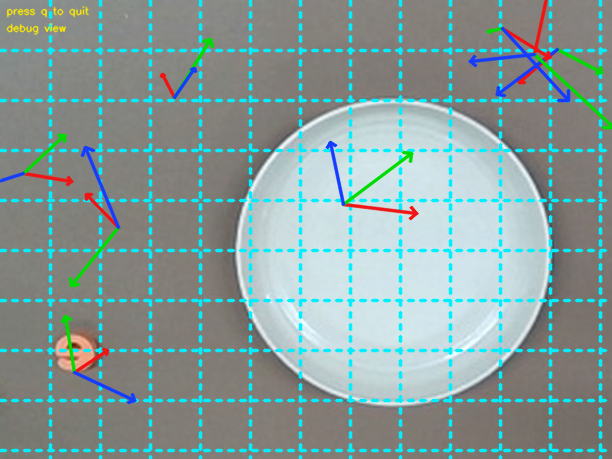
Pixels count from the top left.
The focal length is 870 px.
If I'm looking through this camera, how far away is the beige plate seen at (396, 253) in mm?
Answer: Roughly 568 millimetres.
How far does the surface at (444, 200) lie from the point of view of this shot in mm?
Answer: Maybe 557 millimetres.
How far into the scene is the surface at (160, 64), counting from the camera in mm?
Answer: It's 569 millimetres away.
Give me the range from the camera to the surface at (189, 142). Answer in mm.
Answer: Depth: 575 millimetres.
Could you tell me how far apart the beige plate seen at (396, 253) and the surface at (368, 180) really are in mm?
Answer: My estimate is 51 millimetres.
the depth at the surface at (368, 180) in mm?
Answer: I'd estimate 560 millimetres.
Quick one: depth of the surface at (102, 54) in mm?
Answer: About 572 millimetres from the camera.
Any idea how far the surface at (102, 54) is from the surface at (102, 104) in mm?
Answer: Around 30 millimetres, point to point.
